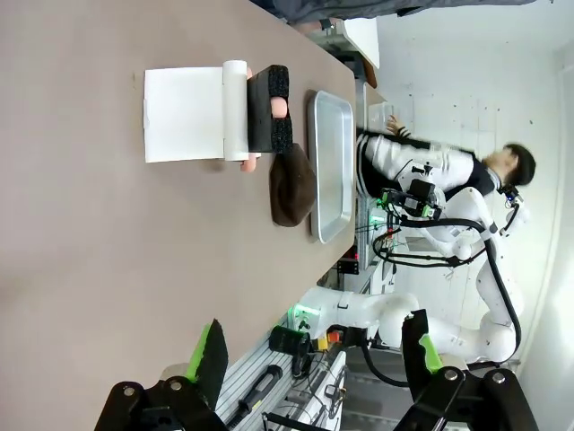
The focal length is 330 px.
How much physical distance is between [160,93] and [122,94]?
43 mm

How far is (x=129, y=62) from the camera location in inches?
11.15

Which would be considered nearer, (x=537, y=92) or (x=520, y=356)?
(x=537, y=92)

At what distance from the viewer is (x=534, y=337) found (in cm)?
291.9

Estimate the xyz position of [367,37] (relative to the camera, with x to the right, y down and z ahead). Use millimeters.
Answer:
(346, -789, 1229)

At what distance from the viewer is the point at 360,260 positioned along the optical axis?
88.04 inches

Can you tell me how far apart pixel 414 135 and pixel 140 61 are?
3484 mm

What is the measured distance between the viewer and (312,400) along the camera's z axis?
3.445 feet

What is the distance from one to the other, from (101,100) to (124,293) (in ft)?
0.646

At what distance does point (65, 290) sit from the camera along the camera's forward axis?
24.5 cm

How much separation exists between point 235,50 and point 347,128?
550 mm

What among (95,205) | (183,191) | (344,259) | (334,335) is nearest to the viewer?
(95,205)

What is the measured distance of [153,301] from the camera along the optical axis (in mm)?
349

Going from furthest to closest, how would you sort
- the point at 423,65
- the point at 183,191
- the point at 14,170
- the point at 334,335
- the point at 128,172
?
the point at 423,65, the point at 334,335, the point at 183,191, the point at 128,172, the point at 14,170

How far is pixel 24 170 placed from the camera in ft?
0.664

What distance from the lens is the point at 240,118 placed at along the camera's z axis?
329 millimetres

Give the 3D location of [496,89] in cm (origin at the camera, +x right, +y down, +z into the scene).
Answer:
(216.1, -135.0, 269.3)

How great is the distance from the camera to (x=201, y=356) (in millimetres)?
108

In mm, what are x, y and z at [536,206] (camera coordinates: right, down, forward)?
(2651, -141, 2750)

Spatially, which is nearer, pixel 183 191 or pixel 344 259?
pixel 183 191

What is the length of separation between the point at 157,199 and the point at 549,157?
12.031 ft

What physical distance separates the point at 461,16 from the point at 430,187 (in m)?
3.134

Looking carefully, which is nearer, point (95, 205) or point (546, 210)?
point (95, 205)
